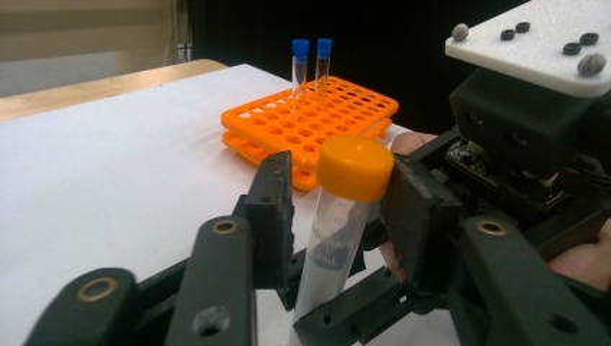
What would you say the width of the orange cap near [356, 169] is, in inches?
Close to 0.8 in.
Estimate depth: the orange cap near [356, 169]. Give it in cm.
8.2 cm or so.
